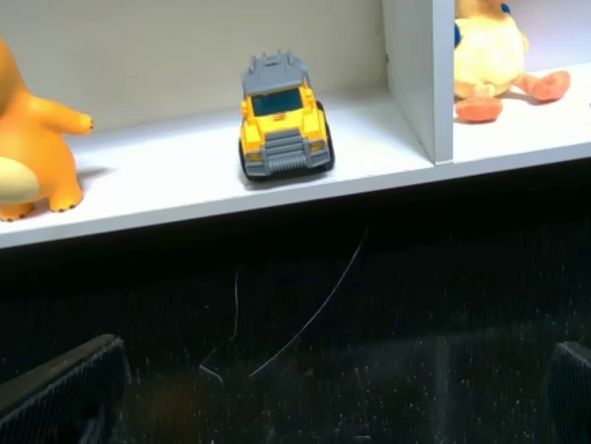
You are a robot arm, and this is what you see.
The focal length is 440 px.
Rotate the picture so its right edge becomes the top. Is the yellow plush duck now above or below the toy truck?

above

If the yellow plush duck is towed to the right on screen, is it being pulled toward the toy truck?

no

